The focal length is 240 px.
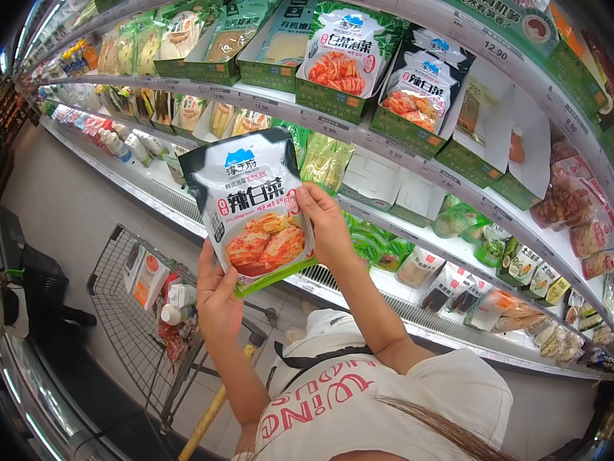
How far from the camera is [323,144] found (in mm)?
693

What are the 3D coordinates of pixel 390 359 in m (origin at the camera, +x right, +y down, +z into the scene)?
(0.133, 0.211, 0.325)

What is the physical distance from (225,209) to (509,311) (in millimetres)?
1269

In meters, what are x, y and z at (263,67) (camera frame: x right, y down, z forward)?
(-0.089, -0.322, 0.381)

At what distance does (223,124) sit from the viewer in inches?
28.70

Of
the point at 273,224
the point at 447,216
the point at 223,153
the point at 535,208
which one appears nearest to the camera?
the point at 223,153

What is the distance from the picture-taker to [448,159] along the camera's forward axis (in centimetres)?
37.3

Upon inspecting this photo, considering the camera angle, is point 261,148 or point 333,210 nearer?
point 261,148

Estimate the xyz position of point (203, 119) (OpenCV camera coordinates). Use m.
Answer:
(-0.375, -0.396, 0.723)

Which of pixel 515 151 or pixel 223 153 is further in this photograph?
pixel 515 151

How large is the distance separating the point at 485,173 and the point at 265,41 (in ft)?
1.856

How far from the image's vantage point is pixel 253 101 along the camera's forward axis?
0.439 m

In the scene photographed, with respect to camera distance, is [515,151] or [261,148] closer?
[261,148]

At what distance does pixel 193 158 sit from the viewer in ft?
0.816

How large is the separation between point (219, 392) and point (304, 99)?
0.625m

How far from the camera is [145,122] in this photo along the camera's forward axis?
2.541 ft

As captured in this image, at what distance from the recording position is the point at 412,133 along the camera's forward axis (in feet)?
1.157

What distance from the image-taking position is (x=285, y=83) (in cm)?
41.1

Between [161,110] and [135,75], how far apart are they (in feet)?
0.814

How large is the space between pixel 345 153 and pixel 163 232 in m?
1.533

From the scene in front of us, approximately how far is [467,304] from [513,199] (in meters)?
0.766

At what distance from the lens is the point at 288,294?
143.8 cm

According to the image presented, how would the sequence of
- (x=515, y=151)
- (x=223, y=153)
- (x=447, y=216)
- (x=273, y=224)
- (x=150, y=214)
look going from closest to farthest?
(x=223, y=153), (x=273, y=224), (x=515, y=151), (x=447, y=216), (x=150, y=214)
